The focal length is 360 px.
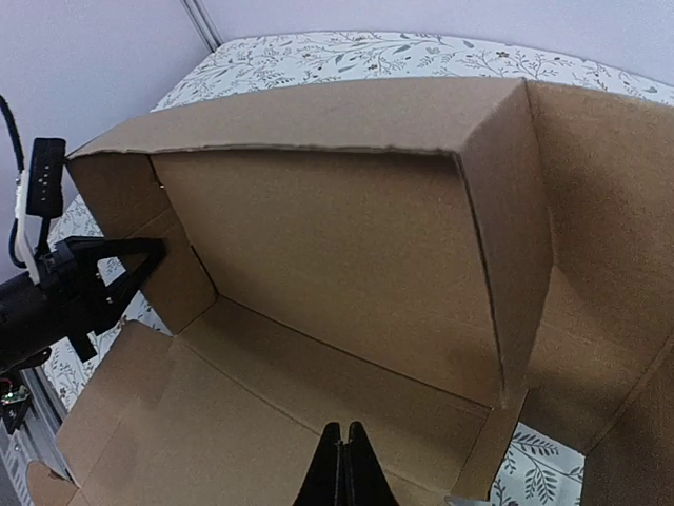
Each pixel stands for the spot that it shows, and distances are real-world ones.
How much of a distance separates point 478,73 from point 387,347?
1.238 feet

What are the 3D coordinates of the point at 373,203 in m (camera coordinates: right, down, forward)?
(0.014, -0.019, 0.143)

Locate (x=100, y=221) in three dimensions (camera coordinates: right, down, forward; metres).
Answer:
(-0.172, -0.021, 0.220)

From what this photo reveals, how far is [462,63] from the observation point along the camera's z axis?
0.42 m

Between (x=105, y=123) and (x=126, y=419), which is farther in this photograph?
(x=105, y=123)

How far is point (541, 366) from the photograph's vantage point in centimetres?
13.8

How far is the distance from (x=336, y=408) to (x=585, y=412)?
149 mm

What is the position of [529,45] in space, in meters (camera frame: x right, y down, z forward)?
(0.276, -0.297, 0.412)

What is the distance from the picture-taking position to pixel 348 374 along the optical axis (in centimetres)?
23.2

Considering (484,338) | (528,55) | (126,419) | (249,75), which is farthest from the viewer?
(249,75)

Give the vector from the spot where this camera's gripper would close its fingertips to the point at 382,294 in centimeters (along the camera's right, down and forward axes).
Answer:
(2.1, -3.1, 8.4)

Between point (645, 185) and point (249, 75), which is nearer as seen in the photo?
point (645, 185)

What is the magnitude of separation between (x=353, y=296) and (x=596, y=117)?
0.15 meters

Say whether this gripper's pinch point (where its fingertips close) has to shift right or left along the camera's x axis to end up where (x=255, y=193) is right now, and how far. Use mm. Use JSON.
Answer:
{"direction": "left", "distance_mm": 46}

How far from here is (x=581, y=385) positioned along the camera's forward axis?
124mm

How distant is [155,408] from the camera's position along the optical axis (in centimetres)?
25.2

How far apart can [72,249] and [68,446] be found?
8.24 inches

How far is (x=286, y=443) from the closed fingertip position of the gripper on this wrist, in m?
0.14

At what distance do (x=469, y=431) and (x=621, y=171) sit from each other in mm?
164

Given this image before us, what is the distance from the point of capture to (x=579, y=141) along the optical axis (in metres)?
0.08

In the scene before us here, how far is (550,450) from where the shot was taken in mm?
186

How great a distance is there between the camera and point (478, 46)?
0.43 metres

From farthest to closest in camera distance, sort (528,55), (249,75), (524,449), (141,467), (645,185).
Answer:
1. (249,75)
2. (528,55)
3. (141,467)
4. (524,449)
5. (645,185)

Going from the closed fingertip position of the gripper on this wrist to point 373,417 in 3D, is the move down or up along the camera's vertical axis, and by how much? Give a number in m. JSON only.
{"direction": "down", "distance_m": 0.051}

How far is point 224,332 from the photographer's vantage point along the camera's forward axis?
0.944 feet

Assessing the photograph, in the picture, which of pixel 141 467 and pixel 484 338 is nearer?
pixel 484 338

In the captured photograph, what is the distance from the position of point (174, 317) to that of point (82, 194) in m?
0.14
